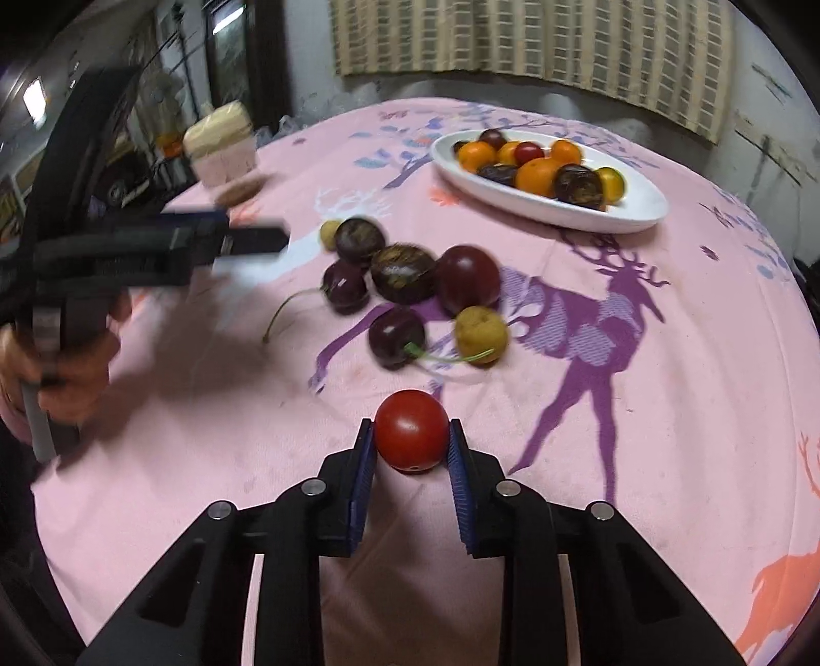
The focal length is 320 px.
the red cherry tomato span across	27 mm
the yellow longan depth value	140 mm
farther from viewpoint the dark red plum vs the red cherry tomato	The dark red plum
